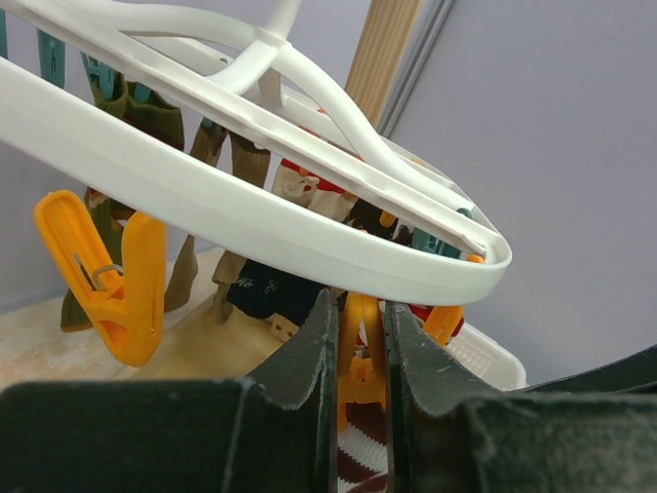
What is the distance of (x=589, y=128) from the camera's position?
733mm

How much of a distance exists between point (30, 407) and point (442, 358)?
0.071 meters

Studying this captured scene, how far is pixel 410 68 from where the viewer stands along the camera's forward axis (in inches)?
35.97

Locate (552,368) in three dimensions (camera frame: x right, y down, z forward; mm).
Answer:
(463, 251, 876)

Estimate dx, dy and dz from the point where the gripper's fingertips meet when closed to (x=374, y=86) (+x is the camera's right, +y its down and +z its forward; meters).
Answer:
(0.038, -0.192, 0.329)

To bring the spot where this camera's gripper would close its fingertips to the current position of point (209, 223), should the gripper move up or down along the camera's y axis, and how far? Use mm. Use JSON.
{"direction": "up", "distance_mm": 25}

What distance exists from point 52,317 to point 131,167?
25.40 inches

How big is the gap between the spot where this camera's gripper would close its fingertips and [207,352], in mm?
576

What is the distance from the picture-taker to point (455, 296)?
14.9cm

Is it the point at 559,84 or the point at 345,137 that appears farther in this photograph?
the point at 559,84

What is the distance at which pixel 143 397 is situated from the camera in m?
0.035

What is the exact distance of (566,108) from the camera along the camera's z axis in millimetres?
751

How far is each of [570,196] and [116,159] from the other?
33.04 inches

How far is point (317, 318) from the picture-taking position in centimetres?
11.7

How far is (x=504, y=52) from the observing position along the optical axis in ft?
2.625

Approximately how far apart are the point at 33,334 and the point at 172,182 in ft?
2.087

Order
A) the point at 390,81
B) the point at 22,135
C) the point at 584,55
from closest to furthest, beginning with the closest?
the point at 22,135
the point at 390,81
the point at 584,55

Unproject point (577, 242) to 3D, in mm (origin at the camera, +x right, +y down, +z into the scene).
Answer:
(463, -7, 788)

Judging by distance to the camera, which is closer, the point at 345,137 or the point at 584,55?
the point at 345,137

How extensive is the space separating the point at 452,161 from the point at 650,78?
37.3cm

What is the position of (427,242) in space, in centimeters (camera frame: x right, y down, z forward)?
(5.1, -0.2, 22.4)

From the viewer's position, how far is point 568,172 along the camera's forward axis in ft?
2.534

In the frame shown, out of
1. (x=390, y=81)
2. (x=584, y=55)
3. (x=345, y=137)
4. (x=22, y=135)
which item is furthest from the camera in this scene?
(x=584, y=55)

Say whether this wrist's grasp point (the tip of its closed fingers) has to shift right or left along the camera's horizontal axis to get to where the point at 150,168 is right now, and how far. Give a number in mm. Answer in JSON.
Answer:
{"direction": "left", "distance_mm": 52}

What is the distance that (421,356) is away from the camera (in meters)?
0.089

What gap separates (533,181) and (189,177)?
2.746 ft

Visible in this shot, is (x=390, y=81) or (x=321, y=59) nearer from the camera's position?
(x=390, y=81)
